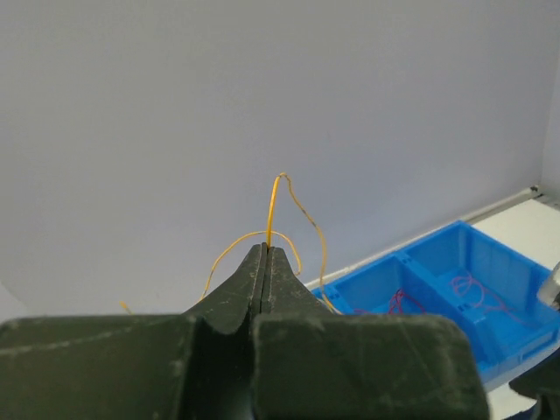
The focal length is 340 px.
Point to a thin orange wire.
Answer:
(272,206)

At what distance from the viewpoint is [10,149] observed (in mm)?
519

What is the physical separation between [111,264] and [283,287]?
650 millimetres

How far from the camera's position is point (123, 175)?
0.58 meters

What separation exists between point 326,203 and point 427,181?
249 millimetres

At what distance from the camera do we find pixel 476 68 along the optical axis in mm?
684

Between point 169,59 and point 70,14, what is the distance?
5.38 inches

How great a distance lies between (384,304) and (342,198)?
233 mm

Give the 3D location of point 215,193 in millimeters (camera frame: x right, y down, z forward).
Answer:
(-126, -40, 648)

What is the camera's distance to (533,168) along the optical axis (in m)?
0.86

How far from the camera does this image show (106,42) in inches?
19.44

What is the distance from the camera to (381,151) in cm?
71.0

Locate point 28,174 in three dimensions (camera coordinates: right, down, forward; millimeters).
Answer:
(-405, -64, 540)

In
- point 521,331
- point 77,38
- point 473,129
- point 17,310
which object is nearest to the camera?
point 77,38

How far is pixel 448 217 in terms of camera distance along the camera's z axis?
2.799 ft

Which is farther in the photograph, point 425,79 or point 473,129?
point 473,129

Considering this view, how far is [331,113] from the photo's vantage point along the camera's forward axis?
641 millimetres

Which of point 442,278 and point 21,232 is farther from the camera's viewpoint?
point 442,278
